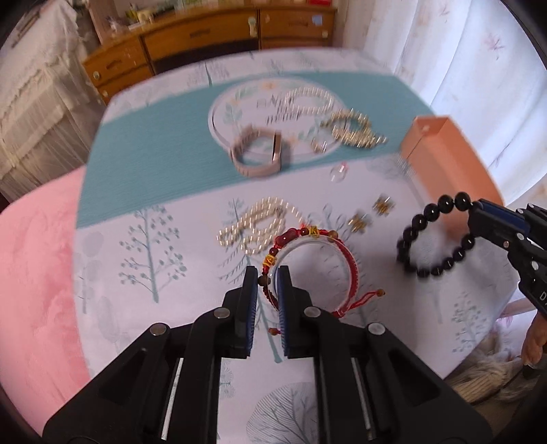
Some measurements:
The straight-line distance between the spot at pixel (238, 166) and the pink watch at (260, 154) is 4 cm.
Seen from the camera, the pink watch at (260, 154) lies at a depth of 24 cm.
The distance between the lens and the spot at pixel (188, 113) is 28 cm.
The spot at pixel (96, 253) sits 19 cm from the camera.
Of the spot at pixel (238, 166) and the spot at pixel (216, 95), the one farther from the camera is the spot at pixel (216, 95).
